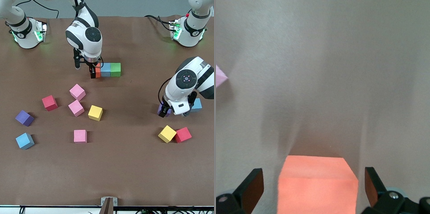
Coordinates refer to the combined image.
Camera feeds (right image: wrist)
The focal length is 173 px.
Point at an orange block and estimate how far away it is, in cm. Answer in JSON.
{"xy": [317, 185], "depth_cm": 12.5}
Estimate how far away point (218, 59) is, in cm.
17.7
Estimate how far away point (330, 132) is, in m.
0.190
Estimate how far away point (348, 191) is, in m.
0.127
